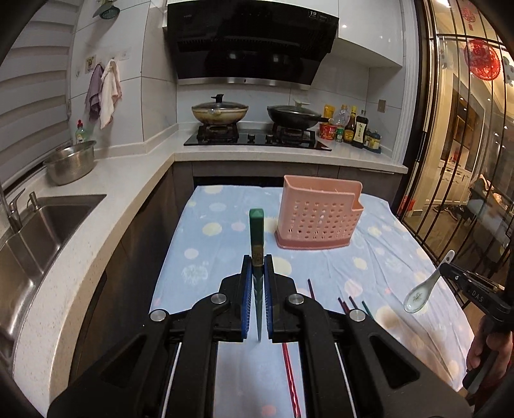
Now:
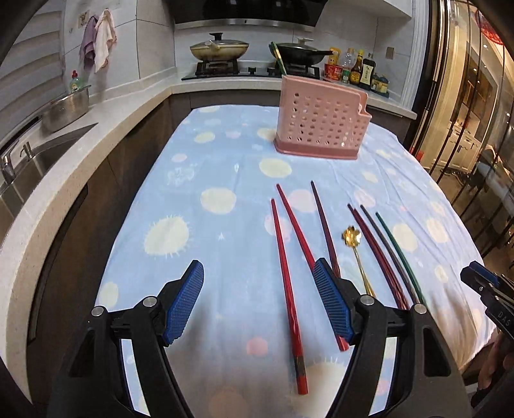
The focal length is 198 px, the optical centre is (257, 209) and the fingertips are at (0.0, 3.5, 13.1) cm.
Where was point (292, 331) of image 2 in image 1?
[293, 401]
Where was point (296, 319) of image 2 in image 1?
[295, 393]
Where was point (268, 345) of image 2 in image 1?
[276, 409]
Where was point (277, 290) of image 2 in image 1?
[282, 374]
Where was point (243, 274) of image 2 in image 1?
[256, 362]
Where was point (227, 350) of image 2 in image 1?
[248, 414]
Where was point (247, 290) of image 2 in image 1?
[259, 374]
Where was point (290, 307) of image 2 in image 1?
[291, 385]
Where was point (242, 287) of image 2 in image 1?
[255, 372]
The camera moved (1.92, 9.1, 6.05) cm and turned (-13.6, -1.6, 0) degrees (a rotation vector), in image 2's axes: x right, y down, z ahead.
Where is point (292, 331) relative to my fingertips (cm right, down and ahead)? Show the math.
Same point in image 1: (293, 401)
Lens distortion: too large to triangulate
Depth ≈ 15.5 cm
Right of the camera ≈ 3.2 cm
Down from the camera ≈ 11.2 cm
From the fingertips = (right, down, depth) − fingertips = (3.2, 11.2, 15.5) − (0.0, 3.5, 13.1) = (3.2, 7.7, 2.4) cm
Is that point where the fingertips would close? no
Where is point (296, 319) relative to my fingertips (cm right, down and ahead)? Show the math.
Same point in image 1: (295, 393)
Lens distortion: too large to triangulate
Depth ≈ 16.4 cm
Right of the camera ≈ 3.7 cm
Down from the camera ≈ 10.4 cm
From the fingertips = (right, down, depth) − fingertips = (3.7, 10.4, 16.4) − (0.0, 3.5, 13.1) = (3.7, 6.9, 3.3) cm
Is that point where the fingertips would close? no
